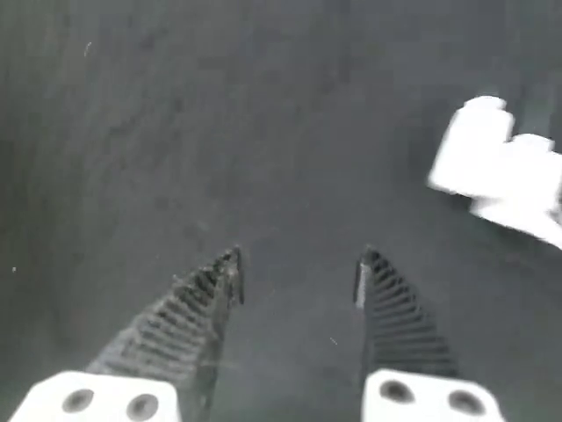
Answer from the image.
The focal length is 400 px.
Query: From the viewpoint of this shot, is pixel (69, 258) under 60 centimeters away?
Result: yes
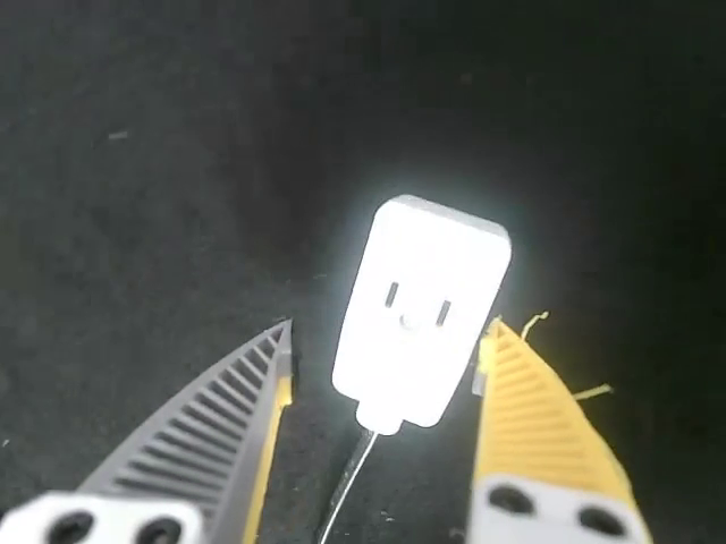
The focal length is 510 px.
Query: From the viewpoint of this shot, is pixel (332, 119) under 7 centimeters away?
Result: no
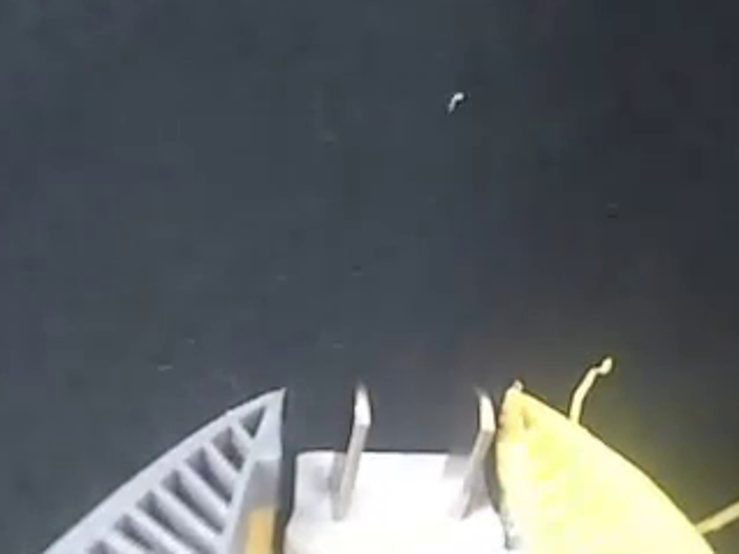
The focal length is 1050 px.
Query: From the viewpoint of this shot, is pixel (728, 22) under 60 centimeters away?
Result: yes
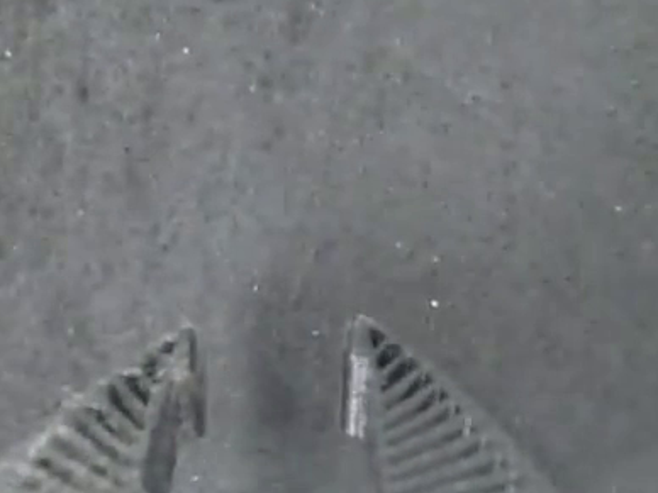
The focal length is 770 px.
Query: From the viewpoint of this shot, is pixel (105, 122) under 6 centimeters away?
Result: no
